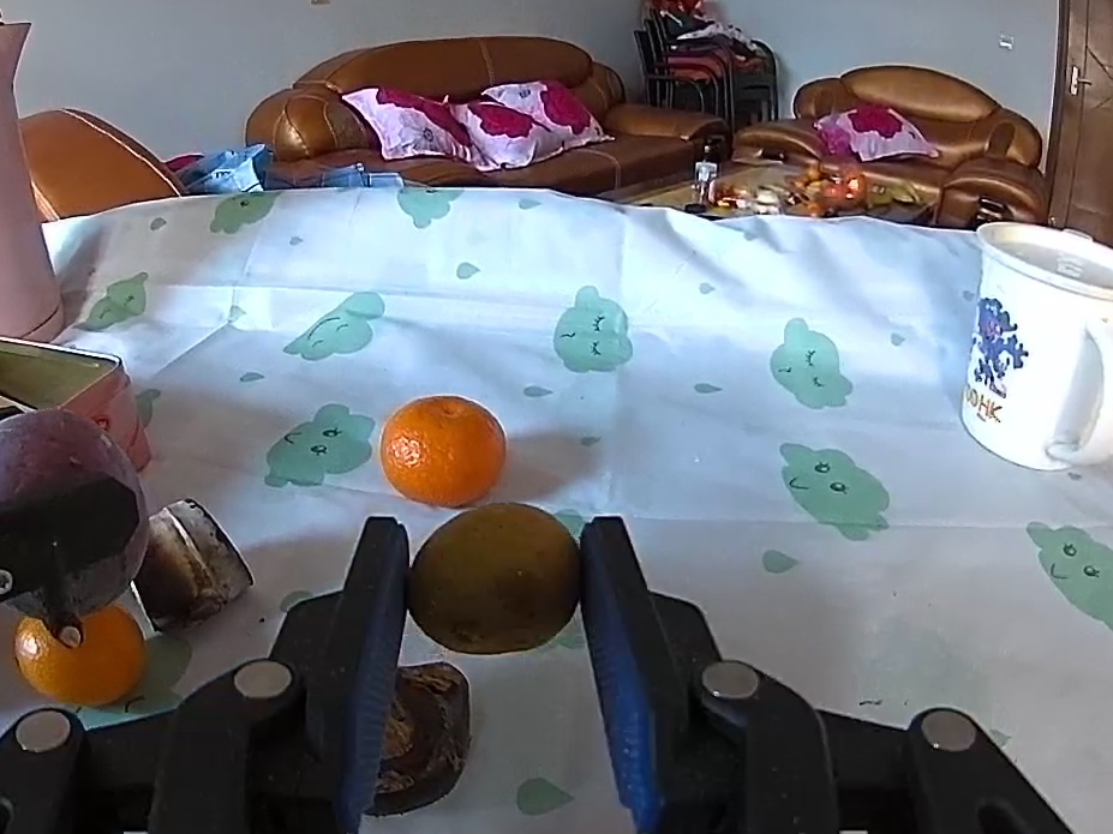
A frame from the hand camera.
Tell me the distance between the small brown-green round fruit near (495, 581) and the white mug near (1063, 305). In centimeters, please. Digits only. 28.0
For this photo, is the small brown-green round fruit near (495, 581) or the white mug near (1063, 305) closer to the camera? small brown-green round fruit
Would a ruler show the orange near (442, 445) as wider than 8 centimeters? no
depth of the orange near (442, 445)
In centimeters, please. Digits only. 26.8
